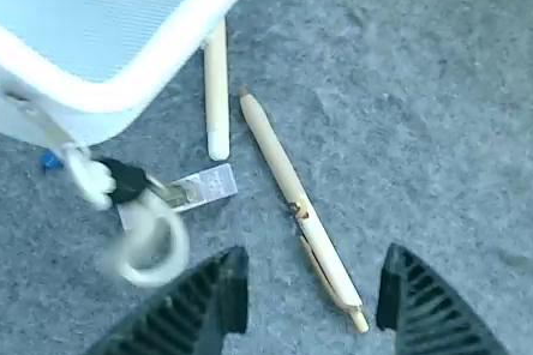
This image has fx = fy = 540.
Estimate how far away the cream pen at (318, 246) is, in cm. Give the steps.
True size ≈ 14.0 cm
Edges: (240, 94), (362, 332)
Size in pixels = √((362 - 240)² + (332 - 94)²) = 267 px
Distance from the camera = focal length × true size / size in pixels = 540 × 14.0 / 267 = 28.3 cm
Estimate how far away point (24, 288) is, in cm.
27.4
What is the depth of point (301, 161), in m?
0.29
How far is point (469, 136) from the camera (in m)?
0.30
